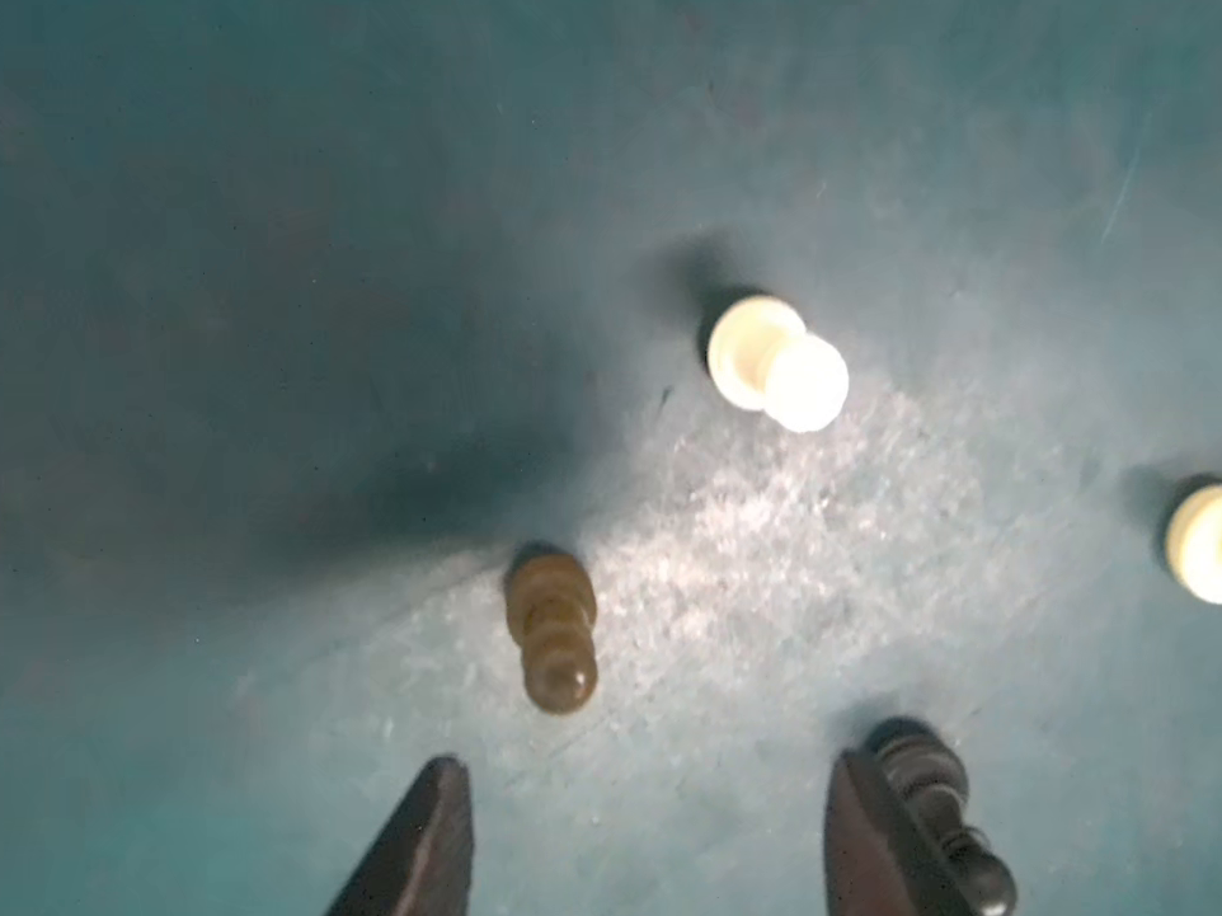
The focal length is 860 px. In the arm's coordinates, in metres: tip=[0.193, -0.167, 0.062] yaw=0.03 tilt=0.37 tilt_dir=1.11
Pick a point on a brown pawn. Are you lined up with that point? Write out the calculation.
Brown pawn: at (548, 591)
Where the gripper would land: (608, 679)
Offset right in the image ≈ -0.008 m
Offset up in the image ≈ 0.007 m
Image right, in the arm's axes = (cos(yaw), sin(yaw)) = (cos(0.03), sin(0.03)) = (1.000, 0.030)
Image up, in the arm's axes = (-sin(yaw), cos(yaw)) = (-0.030, 1.000)
Move = offset right * image right + offset up * image up = -0.008 * (1.000, 0.030) + 0.007 * (-0.030, 1.000) = (-0.008, 0.007) m
Target = tip + move = (0.193, -0.167) + (-0.008, 0.007) = (0.185, -0.160) m
Length of the move = sqrt((-0.008)^2 + 0.007^2) = 0.011 m
Lined up (within 0.02 m)? 0.011 < 0.02, so yes
